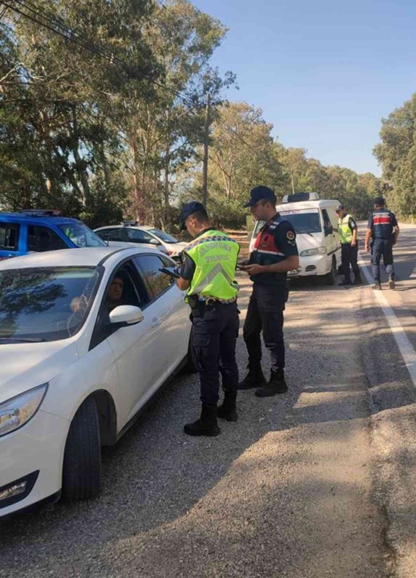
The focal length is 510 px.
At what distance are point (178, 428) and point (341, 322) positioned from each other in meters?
4.47

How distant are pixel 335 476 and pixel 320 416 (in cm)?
101

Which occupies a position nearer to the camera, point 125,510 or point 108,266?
point 125,510

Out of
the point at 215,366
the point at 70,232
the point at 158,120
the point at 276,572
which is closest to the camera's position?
the point at 276,572

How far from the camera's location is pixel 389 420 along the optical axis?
4.18 metres

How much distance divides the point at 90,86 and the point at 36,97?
1999mm

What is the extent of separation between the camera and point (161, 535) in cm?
282

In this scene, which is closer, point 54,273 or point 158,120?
point 54,273

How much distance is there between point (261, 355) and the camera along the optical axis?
5.81 meters

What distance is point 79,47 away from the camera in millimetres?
18031

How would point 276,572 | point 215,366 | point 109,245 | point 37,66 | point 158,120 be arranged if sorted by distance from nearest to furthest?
point 276,572, point 215,366, point 109,245, point 37,66, point 158,120

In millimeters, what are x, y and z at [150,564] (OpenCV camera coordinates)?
(-292, 1400, 2582)

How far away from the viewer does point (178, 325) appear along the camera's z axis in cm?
503

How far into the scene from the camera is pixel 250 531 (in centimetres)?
281

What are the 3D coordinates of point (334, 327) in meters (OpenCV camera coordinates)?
(1.91, 0.58, 7.67)

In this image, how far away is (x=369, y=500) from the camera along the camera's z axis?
10.1 feet

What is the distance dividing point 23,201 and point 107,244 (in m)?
11.2

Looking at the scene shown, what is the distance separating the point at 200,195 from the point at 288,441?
4580 centimetres

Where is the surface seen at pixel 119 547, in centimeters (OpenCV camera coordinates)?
(-48, 139, 274)

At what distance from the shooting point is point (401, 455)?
359 cm

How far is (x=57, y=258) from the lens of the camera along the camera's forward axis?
4379mm

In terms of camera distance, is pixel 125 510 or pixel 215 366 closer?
pixel 125 510

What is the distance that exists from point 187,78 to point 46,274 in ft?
107
